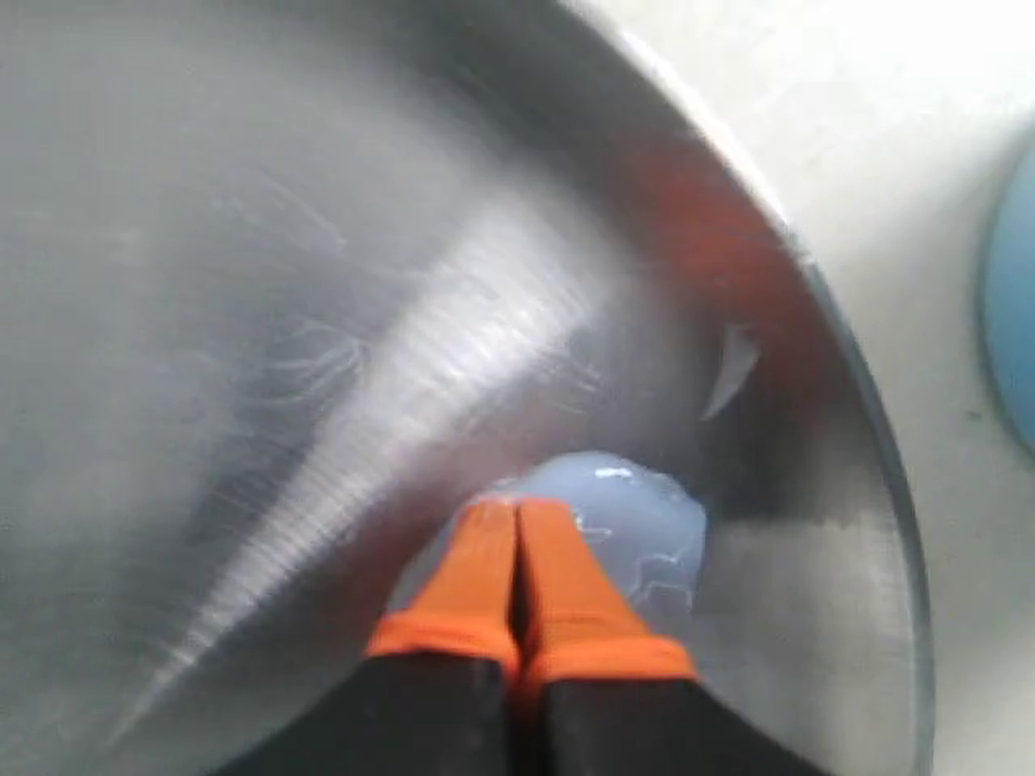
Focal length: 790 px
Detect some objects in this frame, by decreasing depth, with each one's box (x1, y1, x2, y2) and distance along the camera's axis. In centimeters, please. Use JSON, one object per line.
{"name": "light blue round object", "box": [983, 149, 1035, 449], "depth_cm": 13.7}
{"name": "light blue round object", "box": [498, 451, 707, 614], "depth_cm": 13.0}
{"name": "stainless steel bowl", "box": [0, 0, 933, 776], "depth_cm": 11.5}

